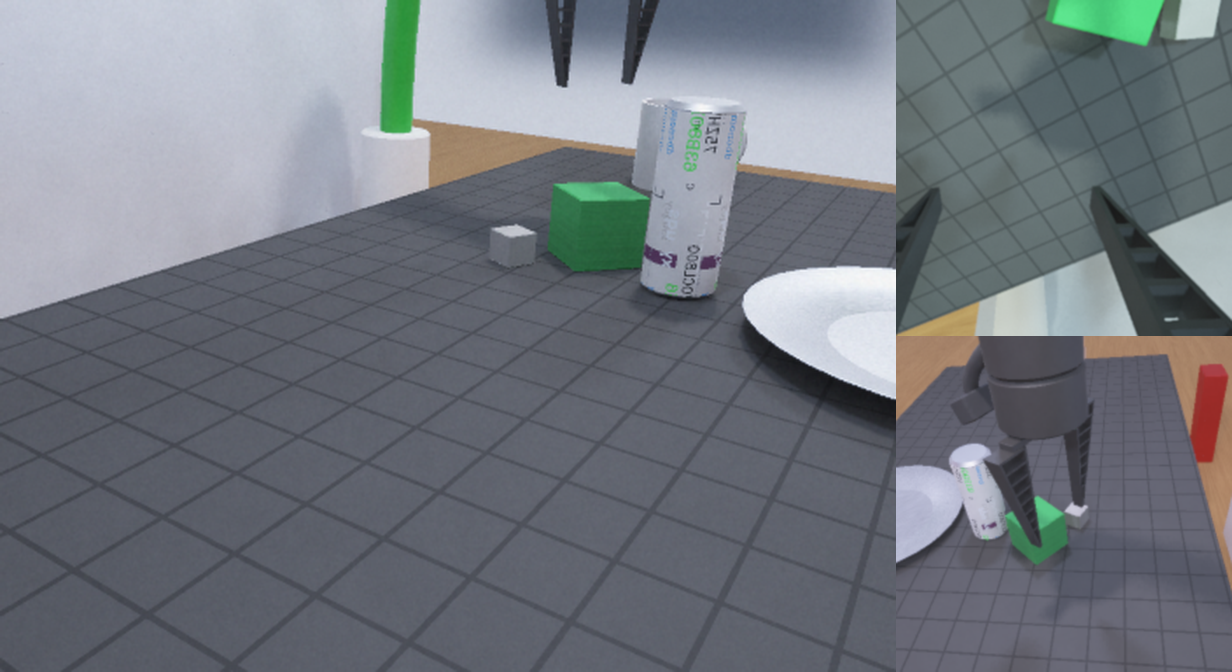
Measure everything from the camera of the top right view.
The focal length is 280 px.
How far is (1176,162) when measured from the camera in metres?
0.28

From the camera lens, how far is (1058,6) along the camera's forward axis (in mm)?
144

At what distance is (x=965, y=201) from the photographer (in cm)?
26.7

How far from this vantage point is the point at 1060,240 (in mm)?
309

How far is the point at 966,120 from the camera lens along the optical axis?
22.5 centimetres

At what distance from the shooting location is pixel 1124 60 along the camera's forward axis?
0.22 meters

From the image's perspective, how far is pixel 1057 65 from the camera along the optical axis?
21.3 centimetres

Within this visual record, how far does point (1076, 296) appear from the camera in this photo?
0.61m
